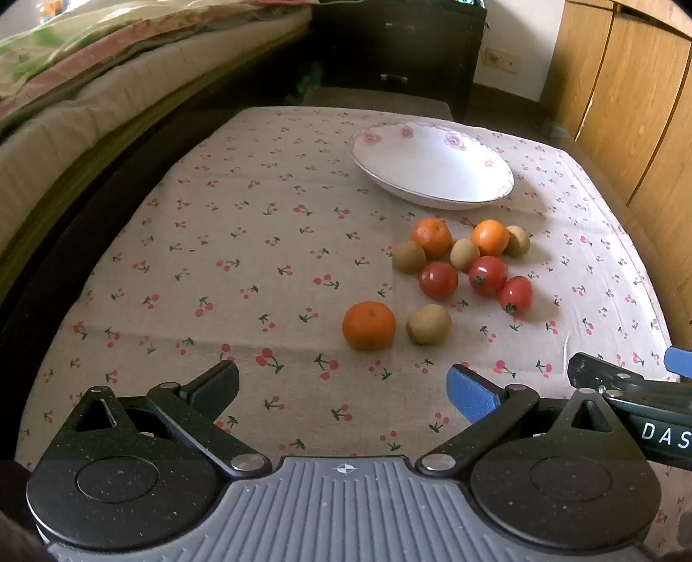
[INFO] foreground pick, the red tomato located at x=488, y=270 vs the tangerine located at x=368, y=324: tangerine
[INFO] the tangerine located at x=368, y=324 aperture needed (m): 0.03
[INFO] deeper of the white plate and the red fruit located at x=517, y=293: white plate
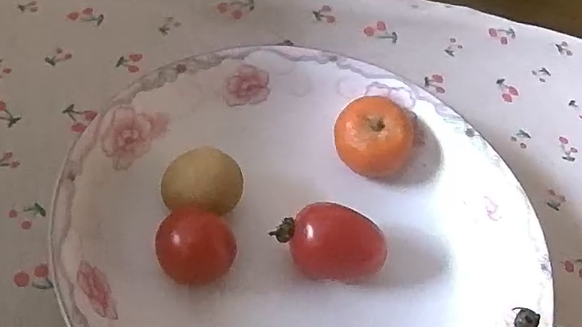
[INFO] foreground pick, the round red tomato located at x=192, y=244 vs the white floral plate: round red tomato
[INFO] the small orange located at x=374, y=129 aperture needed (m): 0.03
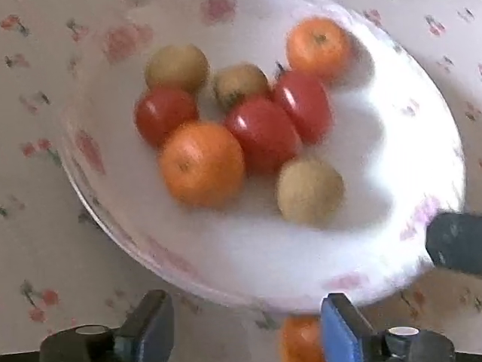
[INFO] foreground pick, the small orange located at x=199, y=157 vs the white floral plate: small orange
